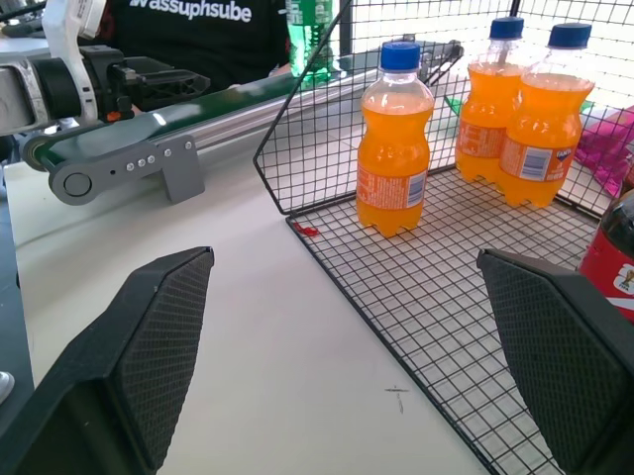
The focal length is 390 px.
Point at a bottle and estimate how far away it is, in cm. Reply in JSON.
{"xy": [397, 104], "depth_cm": 29.6}
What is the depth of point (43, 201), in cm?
44.6
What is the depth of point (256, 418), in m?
0.23
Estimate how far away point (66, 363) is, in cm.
5.7
